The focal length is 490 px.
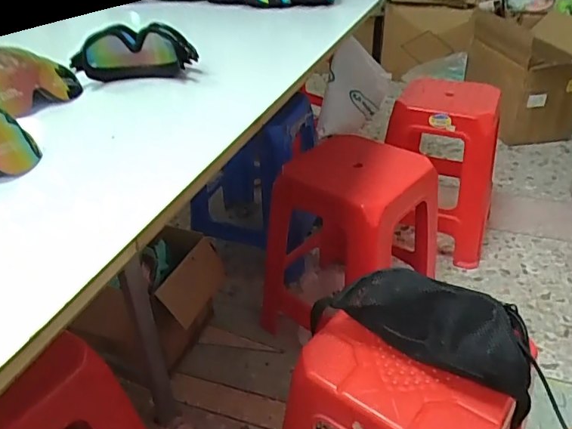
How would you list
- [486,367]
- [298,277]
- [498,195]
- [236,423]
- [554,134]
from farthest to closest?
[554,134] > [498,195] > [298,277] > [236,423] > [486,367]

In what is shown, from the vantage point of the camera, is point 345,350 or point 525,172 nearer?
point 345,350

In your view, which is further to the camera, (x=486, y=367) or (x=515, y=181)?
(x=515, y=181)

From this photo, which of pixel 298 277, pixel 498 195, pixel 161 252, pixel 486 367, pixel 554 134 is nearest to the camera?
pixel 486 367

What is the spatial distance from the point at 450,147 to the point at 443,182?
31.2cm

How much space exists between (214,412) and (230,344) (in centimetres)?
19.6

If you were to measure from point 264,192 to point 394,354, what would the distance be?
904 millimetres

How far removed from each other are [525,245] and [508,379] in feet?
3.543

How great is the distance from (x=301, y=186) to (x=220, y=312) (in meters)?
0.507

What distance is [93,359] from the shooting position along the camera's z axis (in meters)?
0.681

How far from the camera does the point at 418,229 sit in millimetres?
1181

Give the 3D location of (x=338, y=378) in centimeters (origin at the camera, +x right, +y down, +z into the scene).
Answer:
(7.0, 21.8, 65.0)

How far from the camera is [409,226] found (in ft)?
5.122

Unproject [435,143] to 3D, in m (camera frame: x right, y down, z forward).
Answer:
(0.618, -0.292, 2.022)

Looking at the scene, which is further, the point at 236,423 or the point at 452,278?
the point at 452,278

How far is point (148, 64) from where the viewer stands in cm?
66.5

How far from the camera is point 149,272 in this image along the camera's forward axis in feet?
3.876

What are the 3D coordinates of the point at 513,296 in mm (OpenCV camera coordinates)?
(637, 230, 1366)

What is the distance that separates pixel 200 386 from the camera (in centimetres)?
114.0

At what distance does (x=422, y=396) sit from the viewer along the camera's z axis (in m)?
0.626

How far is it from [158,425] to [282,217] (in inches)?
20.58

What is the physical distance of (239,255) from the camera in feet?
4.616

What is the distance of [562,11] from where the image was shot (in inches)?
90.76
